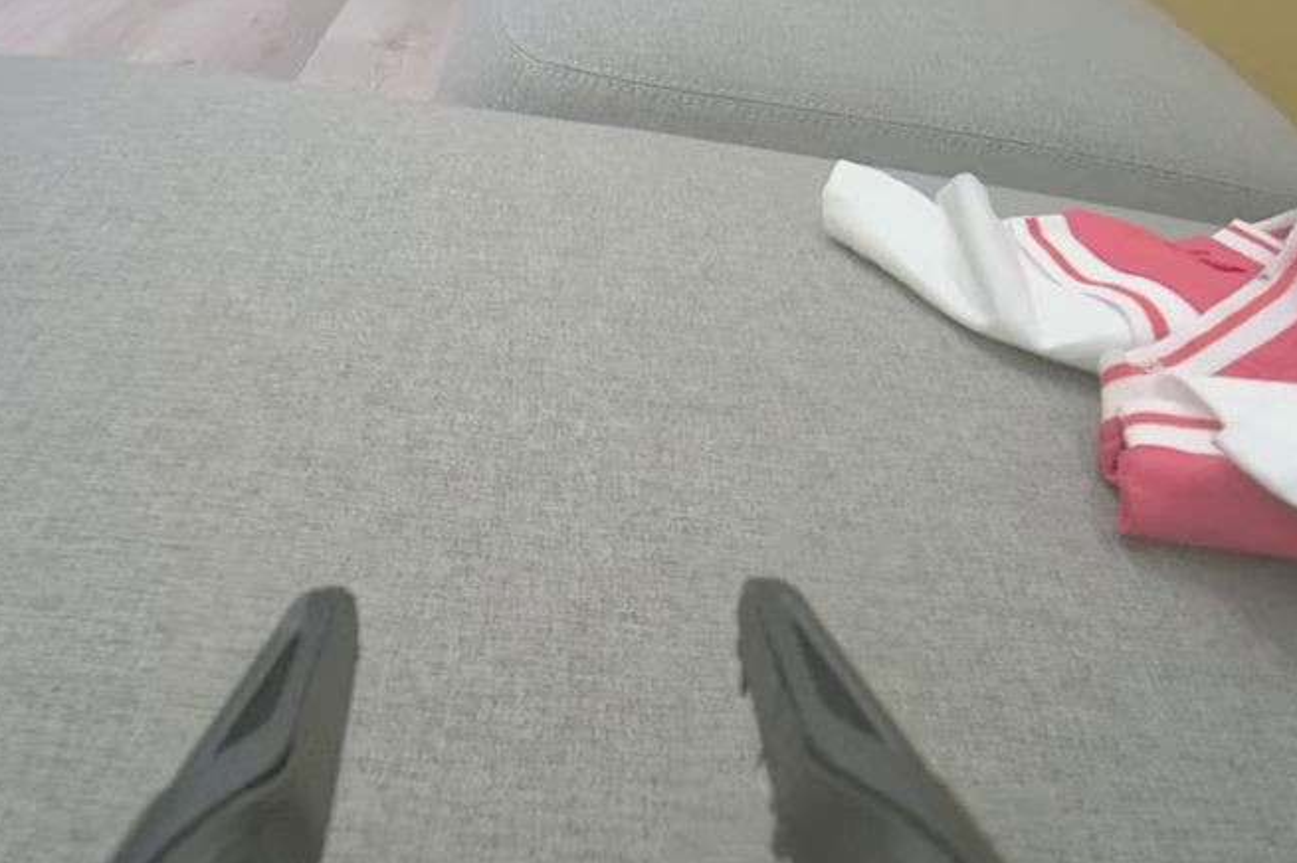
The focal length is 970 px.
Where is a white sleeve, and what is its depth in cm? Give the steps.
Location: (943, 246)
Edges: (945, 314), (1005, 225)
Size in the image = sqrt((1005 - 945)^2 + (314 - 225)^2) = 107 px
Real size: about 2.8 cm
Distance from the camera = focal length * real size / size in the image = 970 * 2.8 / 107 = 25.4 cm
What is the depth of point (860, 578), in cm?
19.6
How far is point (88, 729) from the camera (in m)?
0.157
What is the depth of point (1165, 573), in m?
0.206
